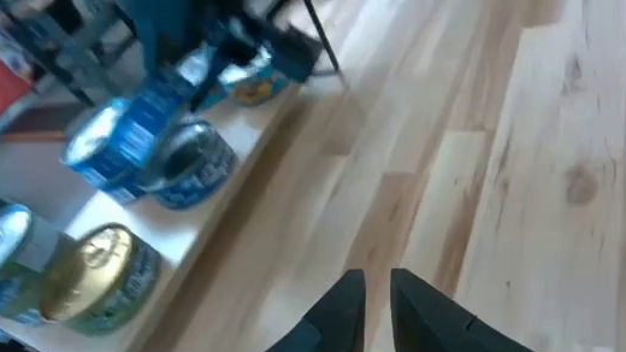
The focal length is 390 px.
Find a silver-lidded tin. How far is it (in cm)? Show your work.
Position in the image: (189, 174)
Edge pixels: (157, 199), (220, 136)
Span in the image = √((220 - 157)² + (199 - 136)²) = 89 px
Real span ≈ 7.7 cm
Distance from the camera = focal length × real span / span in the image = 390 × 7.7 / 89 = 33.7 cm
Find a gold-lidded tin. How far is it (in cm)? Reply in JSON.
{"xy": [104, 277], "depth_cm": 28.3}
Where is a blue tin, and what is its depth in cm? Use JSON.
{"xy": [90, 156], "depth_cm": 34.6}
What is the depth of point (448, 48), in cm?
41.9
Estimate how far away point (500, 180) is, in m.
0.294
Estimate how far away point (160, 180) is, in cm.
33.6
